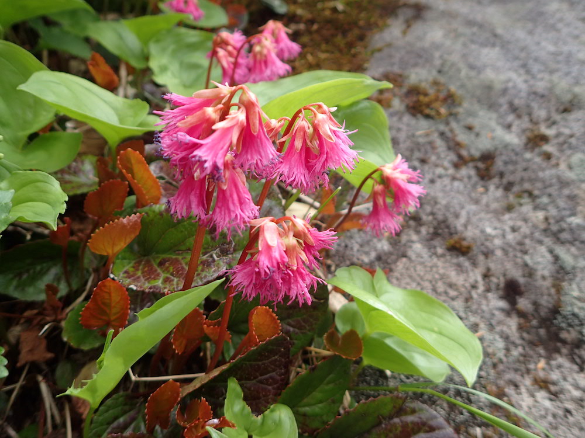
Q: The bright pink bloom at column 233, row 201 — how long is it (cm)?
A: 2.2
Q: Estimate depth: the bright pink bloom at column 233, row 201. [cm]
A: 16.1
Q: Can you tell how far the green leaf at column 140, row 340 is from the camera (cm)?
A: 15.8
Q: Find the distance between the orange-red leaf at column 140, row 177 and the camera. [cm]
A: 21.7
